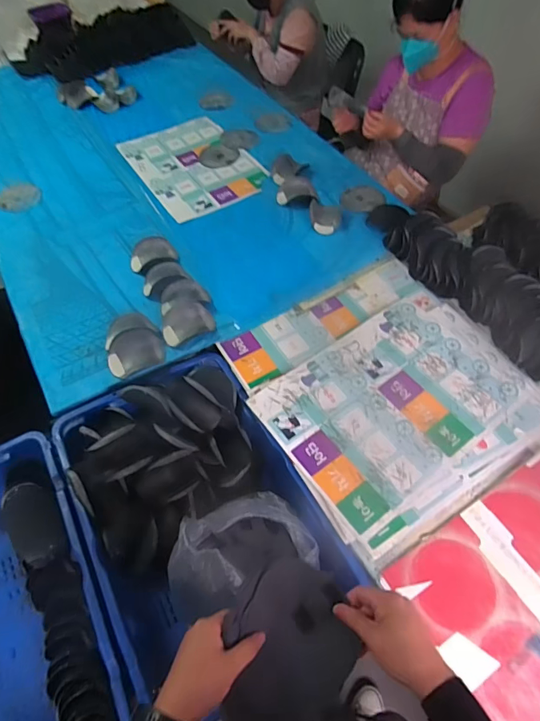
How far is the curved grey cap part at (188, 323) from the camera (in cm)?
111.2
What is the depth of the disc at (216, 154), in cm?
158.8
